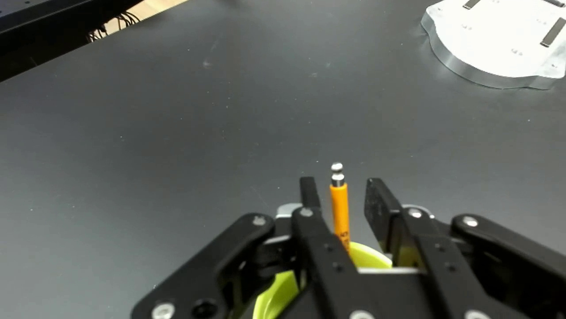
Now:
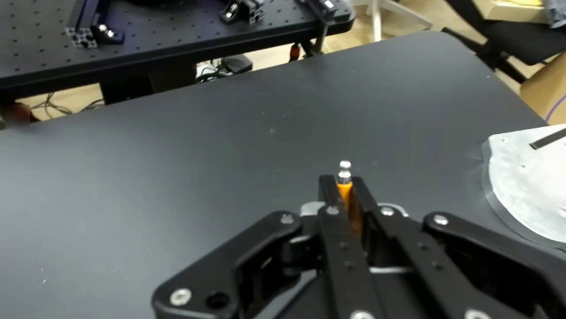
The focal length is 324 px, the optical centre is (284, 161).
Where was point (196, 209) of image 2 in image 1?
[147, 168]
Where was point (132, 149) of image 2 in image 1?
[36, 130]
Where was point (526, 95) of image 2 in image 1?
hidden
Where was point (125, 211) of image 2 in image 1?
[53, 199]
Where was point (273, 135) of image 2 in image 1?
[209, 68]
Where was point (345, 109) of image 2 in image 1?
[277, 25]
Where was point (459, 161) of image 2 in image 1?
[407, 41]
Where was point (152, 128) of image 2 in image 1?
[55, 100]
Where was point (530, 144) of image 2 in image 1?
[463, 6]
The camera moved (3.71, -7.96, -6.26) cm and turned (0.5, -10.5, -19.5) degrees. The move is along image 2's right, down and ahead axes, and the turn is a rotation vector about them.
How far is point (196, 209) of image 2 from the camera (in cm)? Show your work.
Same point in image 1: (147, 168)
Lens distortion: small
Without the rotation = (147, 168) rotated by (-0.5, 10.5, 19.5) degrees = (216, 136)
Parallax in y = 136 − 209 = -73 px
Pixels from centre = 136 − 161 = -25 px
Depth = (focal length × move down − pixels from centre × move ahead) ÷ parallax = (324 × (-7.96) − (-25) × (-6.26)) ÷ (-73) = (-2579.04 − 156.5) ÷ (-73) = -2735.54 ÷ (-73) = 37.5 cm
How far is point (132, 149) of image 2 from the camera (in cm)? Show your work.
Same point in image 1: (36, 130)
Lens distortion: small
Without the rotation = (36, 130) rotated by (-0.5, 10.5, 19.5) degrees = (139, 73)
Parallax in y = 73 − 149 = -76 px
Pixels from centre = 73 − 161 = -88 px
Depth = (focal length × move down − pixels from centre × move ahead) ÷ parallax = (324 × (-7.96) − (-88) × (-6.26)) ÷ (-76) = (-2579.04 − 550.88) ÷ (-76) = -3129.92 ÷ (-76) = 41.2 cm
